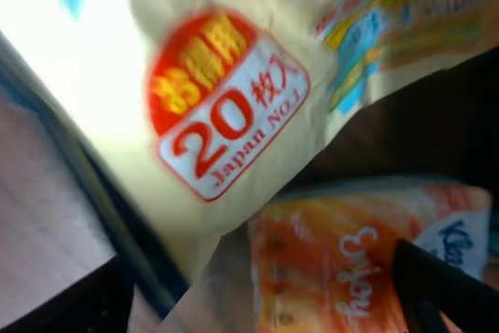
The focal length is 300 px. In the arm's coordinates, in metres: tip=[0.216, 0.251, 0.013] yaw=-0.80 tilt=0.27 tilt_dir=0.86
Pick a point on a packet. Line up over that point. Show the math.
Packet: at (325, 231)
Where the gripper would land: (251, 275)
Gap right in the image ≈ 0.021 m
Gap up in the image ≈ 0.017 m
Image right, in the arm's axes = (cos(yaw), sin(yaw)) = (cos(-0.80), sin(-0.80)) = (0.697, -0.717)
Image up, in the arm's axes = (-sin(yaw), cos(yaw)) = (0.717, 0.697)
Move = gap right × image right + gap up × image up = 0.021 × (0.697, -0.717) + 0.017 × (0.717, 0.697) = (0.027, -0.003) m
Goal = tip + move = (0.216, 0.251) + (0.027, -0.003) = (0.243, 0.248) m
Distance to move = √(0.027² + (-0.003)²) = 0.027 m
Already lined up (within 0.02 m)? 0.027 ≥ 0.02, so no
